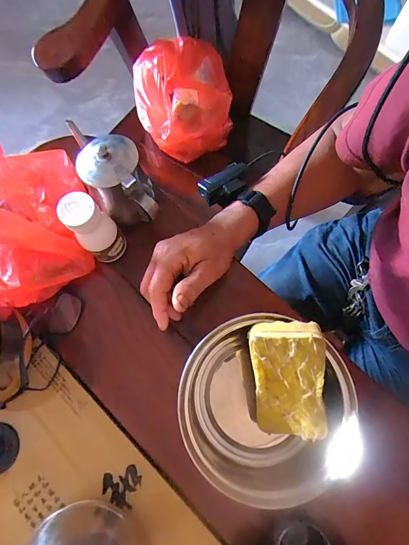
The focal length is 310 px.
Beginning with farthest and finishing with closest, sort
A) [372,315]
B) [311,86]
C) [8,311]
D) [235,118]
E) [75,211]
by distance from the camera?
[311,86], [235,118], [372,315], [8,311], [75,211]

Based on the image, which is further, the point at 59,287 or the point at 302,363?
the point at 59,287

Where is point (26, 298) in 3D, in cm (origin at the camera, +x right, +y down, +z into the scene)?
(-22.1, 3.2, 37.9)

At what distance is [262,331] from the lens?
0.959 feet

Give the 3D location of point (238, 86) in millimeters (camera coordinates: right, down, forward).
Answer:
(74, -402, 660)

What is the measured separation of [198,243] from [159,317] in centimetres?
9.5

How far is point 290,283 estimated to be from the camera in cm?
57.8

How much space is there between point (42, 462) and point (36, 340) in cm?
14.3

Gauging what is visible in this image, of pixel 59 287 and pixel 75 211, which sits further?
pixel 59 287

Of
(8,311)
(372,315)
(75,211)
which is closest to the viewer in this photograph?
(75,211)

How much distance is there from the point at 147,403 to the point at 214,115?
0.58 meters

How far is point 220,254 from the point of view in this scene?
1.165 feet

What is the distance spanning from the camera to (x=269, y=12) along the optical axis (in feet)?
1.95

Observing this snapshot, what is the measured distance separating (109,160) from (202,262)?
0.15m

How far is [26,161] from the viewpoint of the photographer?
0.40m

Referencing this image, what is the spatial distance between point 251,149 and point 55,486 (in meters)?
0.73

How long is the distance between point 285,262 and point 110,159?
389 millimetres

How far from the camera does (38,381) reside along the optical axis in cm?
37.8

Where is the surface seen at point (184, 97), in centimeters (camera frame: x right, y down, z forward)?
(-4.0, -35.9, 62.5)

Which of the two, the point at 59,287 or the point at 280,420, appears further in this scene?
the point at 59,287

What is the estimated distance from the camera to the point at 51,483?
35.3cm

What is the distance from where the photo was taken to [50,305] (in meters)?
0.40

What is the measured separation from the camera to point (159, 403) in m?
0.38
